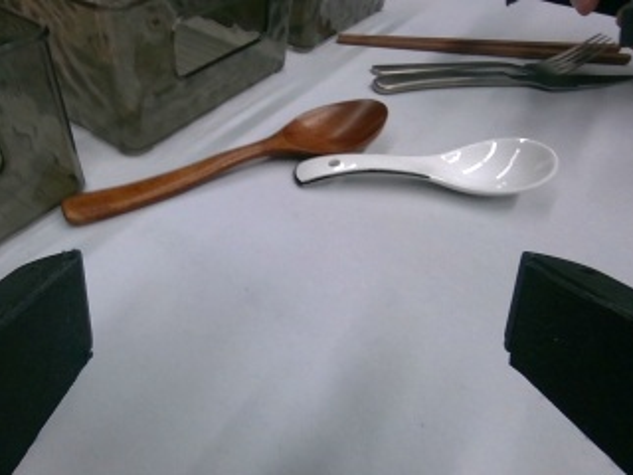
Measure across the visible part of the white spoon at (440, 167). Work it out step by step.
Actual span: about 13.1 cm
Endpoints: (297, 167), (556, 167)
Span in the image = 556 - 297 = 259 px
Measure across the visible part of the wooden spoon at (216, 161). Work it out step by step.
Actual span: about 17.8 cm
Endpoints: (62, 203), (387, 115)
Span in the image = sqrt((387 - 62)^2 + (203 - 115)^2) = 337 px
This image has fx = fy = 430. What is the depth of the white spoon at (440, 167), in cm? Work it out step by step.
Depth = focal length * actual span / span in the image = 430 * 13.1 / 259 = 21.7 cm
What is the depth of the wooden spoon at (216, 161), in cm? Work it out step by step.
Depth = focal length * actual span / span in the image = 430 * 17.8 / 337 = 22.7 cm
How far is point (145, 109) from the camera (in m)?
0.218
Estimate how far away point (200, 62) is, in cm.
29.8
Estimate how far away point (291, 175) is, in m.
0.230
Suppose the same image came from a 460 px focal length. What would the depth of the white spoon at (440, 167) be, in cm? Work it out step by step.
Depth = focal length * actual span / span in the image = 460 * 13.1 / 259 = 23.3 cm
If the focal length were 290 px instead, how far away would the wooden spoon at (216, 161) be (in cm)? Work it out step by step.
Depth = focal length * actual span / span in the image = 290 * 17.8 / 337 = 15.3 cm
